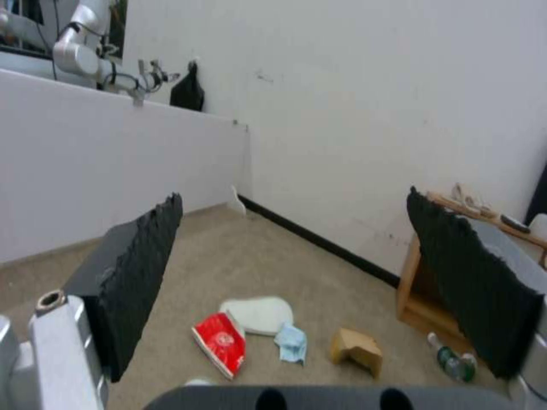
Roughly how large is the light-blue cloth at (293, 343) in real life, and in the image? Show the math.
True span: about 10.4 cm
Endpoints: (274, 339), (307, 346)
Apparent span = sqrt((307 - 274)^2 + (346 - 339)^2) = 34 px
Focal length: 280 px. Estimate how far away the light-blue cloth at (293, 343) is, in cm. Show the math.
Depth = focal length * true span / apparent span = 280 * 10.4 / 34 = 85.6 cm
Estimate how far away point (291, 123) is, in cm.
169.9
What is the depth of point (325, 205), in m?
1.639
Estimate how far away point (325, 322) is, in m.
1.043
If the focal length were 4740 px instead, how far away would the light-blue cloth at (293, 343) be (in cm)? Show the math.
Depth = focal length * true span / apparent span = 4740 * 10.4 / 34 = 1449.9 cm
